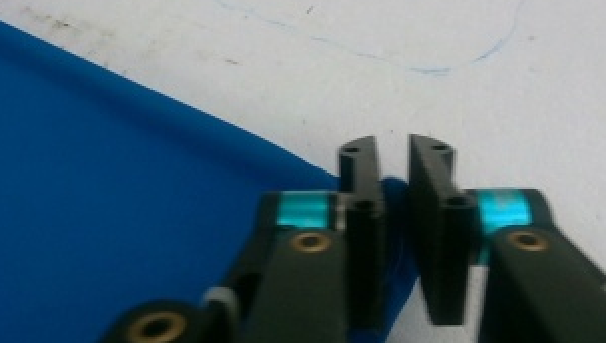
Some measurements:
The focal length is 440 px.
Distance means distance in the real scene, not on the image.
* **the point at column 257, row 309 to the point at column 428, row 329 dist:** 6.7 centimetres
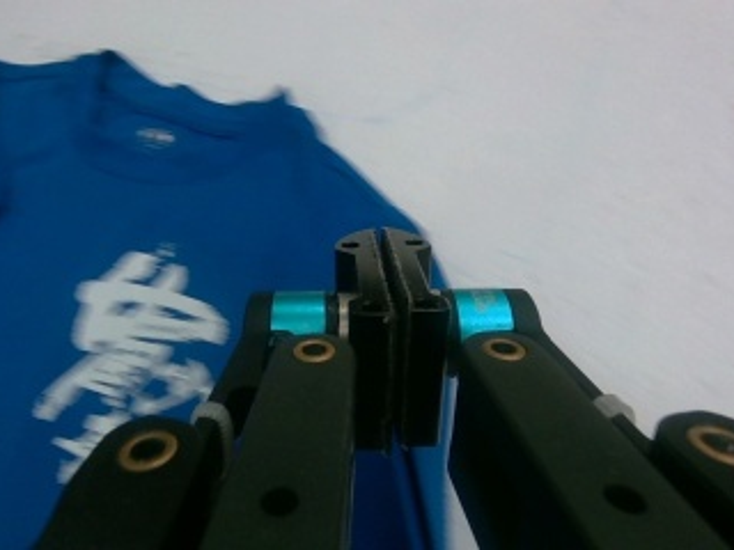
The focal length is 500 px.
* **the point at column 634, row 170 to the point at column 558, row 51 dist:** 8.6 centimetres
